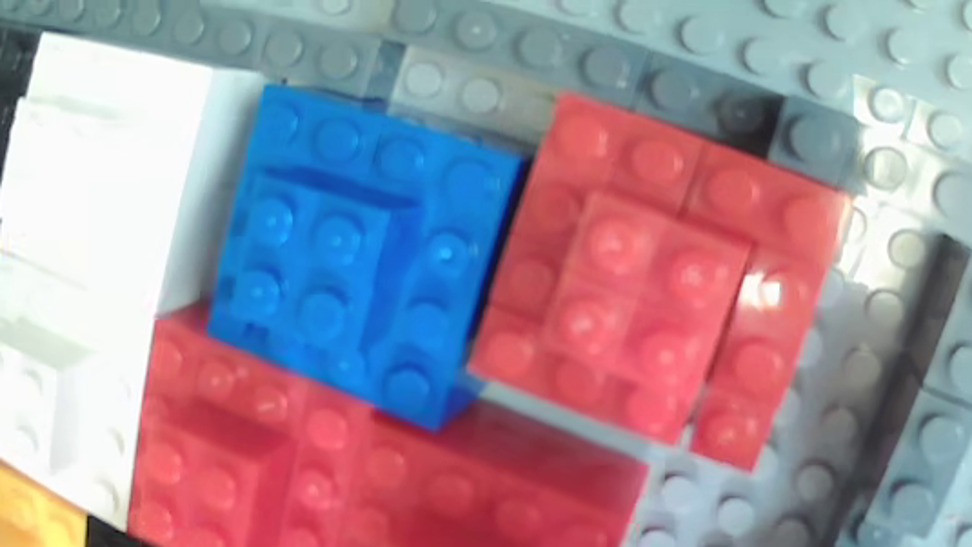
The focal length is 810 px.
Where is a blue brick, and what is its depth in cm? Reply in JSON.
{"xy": [367, 217], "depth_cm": 8.7}
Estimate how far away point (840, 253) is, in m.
0.103
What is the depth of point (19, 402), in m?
0.100
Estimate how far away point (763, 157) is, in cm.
9.5
